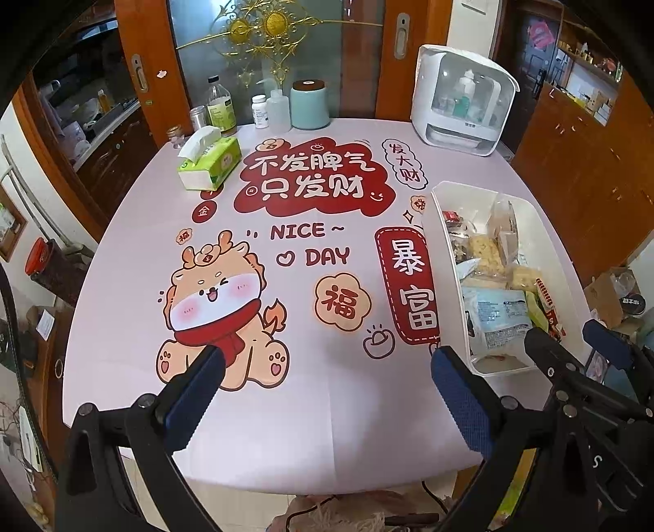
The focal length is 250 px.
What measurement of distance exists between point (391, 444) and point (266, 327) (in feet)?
0.76

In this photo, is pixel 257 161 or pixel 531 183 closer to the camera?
pixel 257 161

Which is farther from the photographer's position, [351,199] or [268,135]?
[268,135]

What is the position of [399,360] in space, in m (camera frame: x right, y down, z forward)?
(0.099, 0.111, 0.314)

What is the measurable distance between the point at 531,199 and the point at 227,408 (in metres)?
0.83

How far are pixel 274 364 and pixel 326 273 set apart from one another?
0.512ft

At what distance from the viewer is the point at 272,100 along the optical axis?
0.54m

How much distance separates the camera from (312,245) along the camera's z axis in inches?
16.13

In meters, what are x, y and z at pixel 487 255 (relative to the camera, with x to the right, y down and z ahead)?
(0.269, -0.036, 0.354)

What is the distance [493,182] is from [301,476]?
74.9cm

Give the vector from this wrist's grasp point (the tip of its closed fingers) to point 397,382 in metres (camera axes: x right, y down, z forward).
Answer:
(0.095, 0.101, 0.169)

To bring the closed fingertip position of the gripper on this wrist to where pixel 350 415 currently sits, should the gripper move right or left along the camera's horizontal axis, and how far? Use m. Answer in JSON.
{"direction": "right", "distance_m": 0.031}

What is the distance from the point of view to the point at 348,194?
1.560 feet

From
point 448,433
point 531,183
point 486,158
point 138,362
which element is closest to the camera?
point 448,433

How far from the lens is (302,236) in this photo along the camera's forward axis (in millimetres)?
420

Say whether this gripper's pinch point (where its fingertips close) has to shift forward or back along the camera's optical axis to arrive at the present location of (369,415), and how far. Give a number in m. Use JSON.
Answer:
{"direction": "forward", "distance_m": 0.148}

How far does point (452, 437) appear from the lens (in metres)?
0.25

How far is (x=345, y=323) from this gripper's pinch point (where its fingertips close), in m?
0.21

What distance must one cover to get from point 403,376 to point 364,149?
52.6cm

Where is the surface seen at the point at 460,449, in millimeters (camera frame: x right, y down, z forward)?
(183, 231, 244)

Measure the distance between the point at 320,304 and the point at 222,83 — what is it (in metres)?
0.73

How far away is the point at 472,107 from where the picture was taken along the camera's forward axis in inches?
18.70

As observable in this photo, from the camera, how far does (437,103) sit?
0.48m

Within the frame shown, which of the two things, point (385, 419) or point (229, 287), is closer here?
point (385, 419)

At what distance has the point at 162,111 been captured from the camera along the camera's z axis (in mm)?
569

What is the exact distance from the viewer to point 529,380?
28.1cm

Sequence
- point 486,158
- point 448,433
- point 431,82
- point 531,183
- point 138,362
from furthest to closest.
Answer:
point 531,183 → point 486,158 → point 431,82 → point 138,362 → point 448,433
